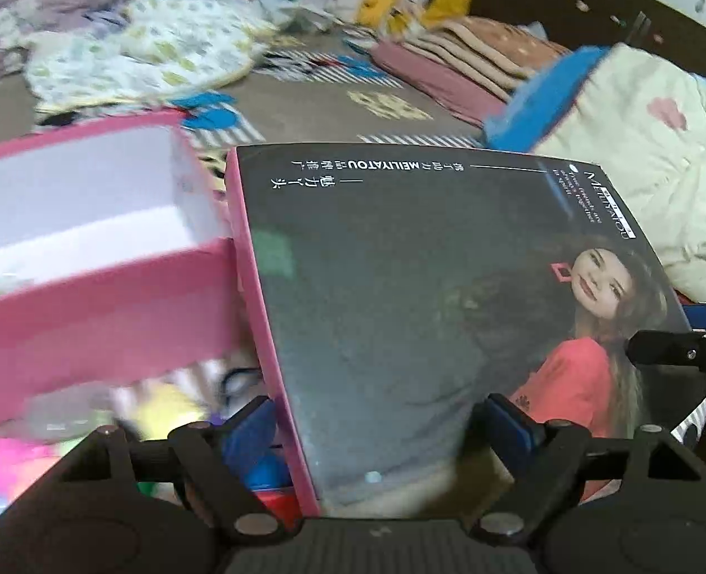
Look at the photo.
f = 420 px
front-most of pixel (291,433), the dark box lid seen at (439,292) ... Pixel (291,433)
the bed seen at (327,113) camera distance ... 0.72 m
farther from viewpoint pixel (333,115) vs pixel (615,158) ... Pixel (333,115)
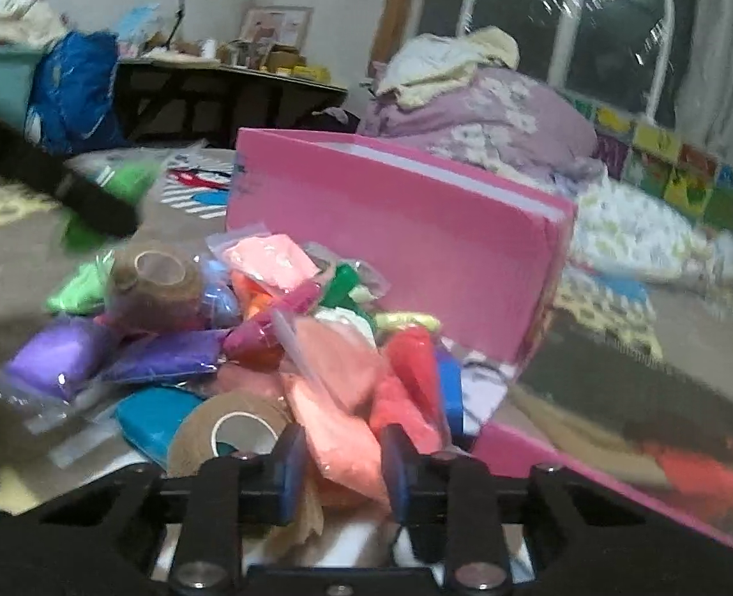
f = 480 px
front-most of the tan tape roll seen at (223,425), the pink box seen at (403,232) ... The tan tape roll
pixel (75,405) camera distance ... 0.19 m
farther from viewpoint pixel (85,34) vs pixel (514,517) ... Pixel (85,34)
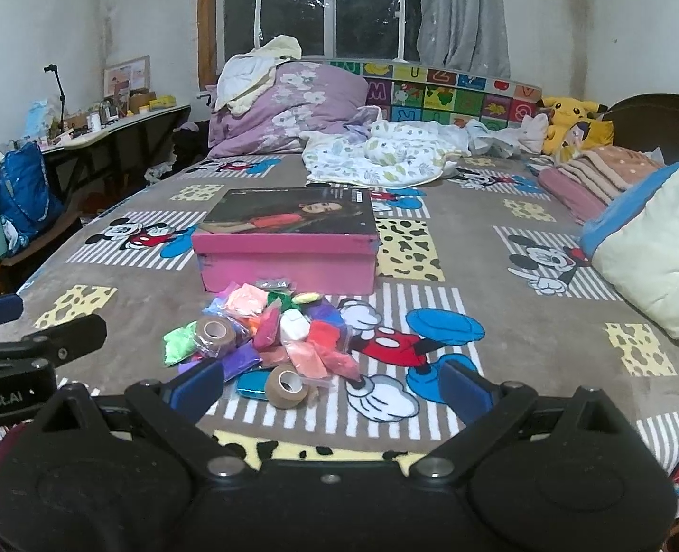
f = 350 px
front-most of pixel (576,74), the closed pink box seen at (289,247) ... The closed pink box seen at (289,247)
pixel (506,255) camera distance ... 0.71 m
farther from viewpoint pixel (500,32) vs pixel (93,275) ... Pixel (500,32)
